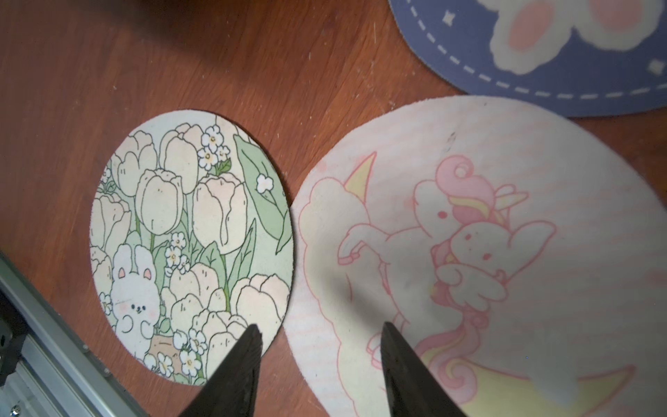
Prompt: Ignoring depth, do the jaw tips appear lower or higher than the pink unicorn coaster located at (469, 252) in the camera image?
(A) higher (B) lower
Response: B

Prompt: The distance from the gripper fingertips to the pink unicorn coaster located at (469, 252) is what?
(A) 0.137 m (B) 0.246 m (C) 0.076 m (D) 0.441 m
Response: C

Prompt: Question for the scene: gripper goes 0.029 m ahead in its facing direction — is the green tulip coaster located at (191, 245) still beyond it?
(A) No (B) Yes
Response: B

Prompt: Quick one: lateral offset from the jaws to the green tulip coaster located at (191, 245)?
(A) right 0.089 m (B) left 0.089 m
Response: B

